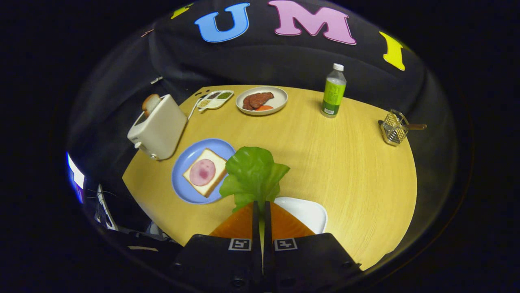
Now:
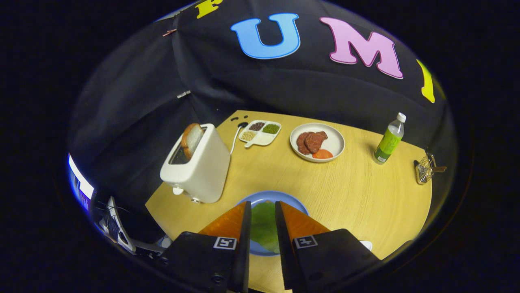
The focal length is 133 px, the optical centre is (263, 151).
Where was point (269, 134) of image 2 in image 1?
[221, 99]
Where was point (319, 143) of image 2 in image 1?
[262, 101]
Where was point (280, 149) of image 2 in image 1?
[228, 109]
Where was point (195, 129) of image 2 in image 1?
[154, 98]
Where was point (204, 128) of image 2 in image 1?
[162, 98]
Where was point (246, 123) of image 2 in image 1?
[206, 95]
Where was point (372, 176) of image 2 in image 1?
[318, 126]
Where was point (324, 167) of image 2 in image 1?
[265, 119]
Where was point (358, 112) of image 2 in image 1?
[310, 76]
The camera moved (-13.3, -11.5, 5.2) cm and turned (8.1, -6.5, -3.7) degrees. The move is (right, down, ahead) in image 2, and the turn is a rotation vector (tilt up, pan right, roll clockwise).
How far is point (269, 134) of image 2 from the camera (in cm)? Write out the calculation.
Match in image 1: (221, 99)
Lens distortion: too large to triangulate
Depth ≈ 52.8 cm
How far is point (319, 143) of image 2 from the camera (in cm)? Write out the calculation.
Match in image 1: (262, 101)
Lens distortion: too large to triangulate
Depth ≈ 43.6 cm
